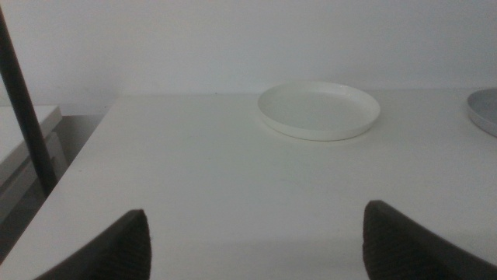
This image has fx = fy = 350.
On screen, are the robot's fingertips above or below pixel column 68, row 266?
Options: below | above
above

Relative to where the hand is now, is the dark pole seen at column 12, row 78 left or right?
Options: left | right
left

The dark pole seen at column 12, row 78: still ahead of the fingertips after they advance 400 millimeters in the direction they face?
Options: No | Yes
No

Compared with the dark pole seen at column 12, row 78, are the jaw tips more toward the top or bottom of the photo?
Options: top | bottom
bottom

